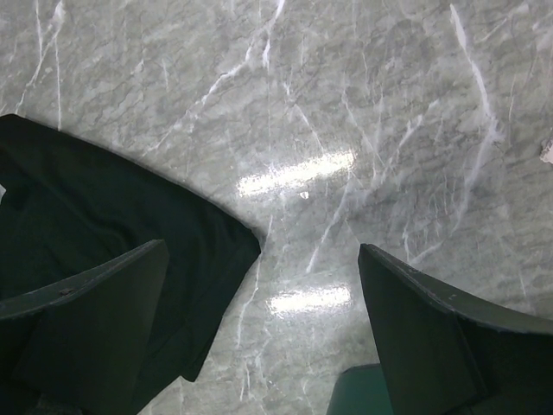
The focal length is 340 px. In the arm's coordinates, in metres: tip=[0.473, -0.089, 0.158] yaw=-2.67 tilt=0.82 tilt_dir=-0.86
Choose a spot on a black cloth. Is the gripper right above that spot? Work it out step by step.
Black cloth: at (79, 205)
Where the gripper would land: (311, 217)
Offset right in the picture ≈ -0.208 m
Offset up in the picture ≈ 0.006 m
Picture right, in the arm's axes = (cos(yaw), sin(yaw)) = (cos(-2.67), sin(-2.67)) = (-0.891, -0.454)
Picture up, in the arm's axes = (-sin(yaw), cos(yaw)) = (0.454, -0.891)
Move = offset right · picture right + offset up · picture up = -0.208 · (-0.891, -0.454) + 0.006 · (0.454, -0.891) = (0.188, 0.089) m
Target = tip + move = (0.473, -0.089) + (0.188, 0.089) = (0.661, 0.000) m
Length of the move = √(0.188² + 0.089²) = 0.208 m
Lined up (within 0.02 m)? 0.208 ≥ 0.02, so no
